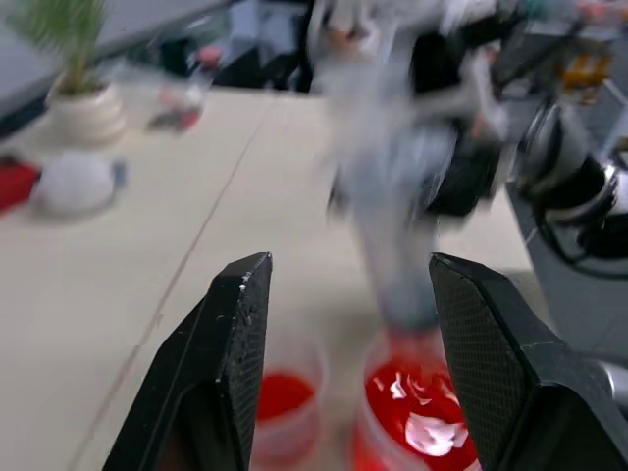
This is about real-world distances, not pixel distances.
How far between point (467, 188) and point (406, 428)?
14.0cm

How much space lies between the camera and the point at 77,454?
280mm

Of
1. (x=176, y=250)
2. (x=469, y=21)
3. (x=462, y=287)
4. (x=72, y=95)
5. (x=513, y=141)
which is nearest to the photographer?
(x=462, y=287)

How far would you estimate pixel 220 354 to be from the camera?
62 millimetres

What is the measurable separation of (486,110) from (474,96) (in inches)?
0.43

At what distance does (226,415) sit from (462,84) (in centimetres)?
20.6

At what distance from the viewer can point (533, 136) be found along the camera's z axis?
0.27m

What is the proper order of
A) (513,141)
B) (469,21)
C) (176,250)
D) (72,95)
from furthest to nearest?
(72,95) > (176,250) > (513,141) > (469,21)

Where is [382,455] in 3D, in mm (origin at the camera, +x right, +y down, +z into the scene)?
(38, 120, 212)

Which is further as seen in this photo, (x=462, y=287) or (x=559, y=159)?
(x=559, y=159)

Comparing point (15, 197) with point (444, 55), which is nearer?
point (444, 55)

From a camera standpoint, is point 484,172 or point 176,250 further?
point 176,250

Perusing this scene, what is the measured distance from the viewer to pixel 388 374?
254 mm

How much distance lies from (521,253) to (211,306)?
0.47 meters

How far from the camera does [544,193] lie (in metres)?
0.30

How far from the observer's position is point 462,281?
0.262 ft

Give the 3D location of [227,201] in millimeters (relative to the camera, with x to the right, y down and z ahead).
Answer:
(-110, -46, 505)

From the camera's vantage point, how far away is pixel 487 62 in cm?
20.7

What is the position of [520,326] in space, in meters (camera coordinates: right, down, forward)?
(0.035, 0.015, 0.065)

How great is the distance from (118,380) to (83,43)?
0.47m

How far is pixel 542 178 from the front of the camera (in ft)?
0.95

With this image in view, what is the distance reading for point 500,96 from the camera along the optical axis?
25.2 cm

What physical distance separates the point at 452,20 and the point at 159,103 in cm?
60.7
